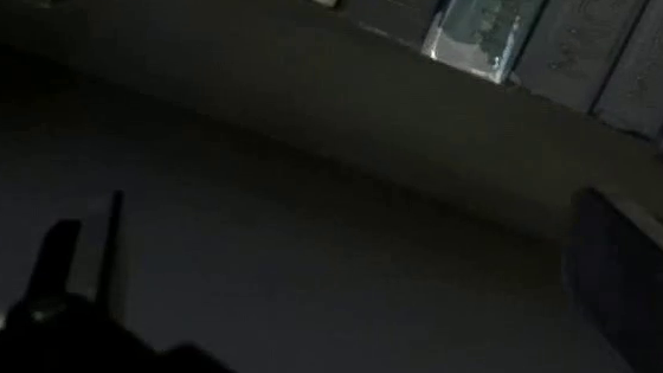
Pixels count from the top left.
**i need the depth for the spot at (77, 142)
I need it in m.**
Around 0.375 metres.

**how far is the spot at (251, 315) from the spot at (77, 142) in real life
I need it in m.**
Around 0.138 metres.

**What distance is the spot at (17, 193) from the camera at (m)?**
Around 0.297 metres.

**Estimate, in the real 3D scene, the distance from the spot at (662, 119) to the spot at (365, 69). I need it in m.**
Around 0.189 metres.

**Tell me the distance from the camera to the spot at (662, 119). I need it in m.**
Around 0.409 metres.

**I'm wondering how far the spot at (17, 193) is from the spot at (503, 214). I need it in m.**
Around 0.391 metres.

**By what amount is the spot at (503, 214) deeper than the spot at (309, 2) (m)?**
Around 0.096 metres.

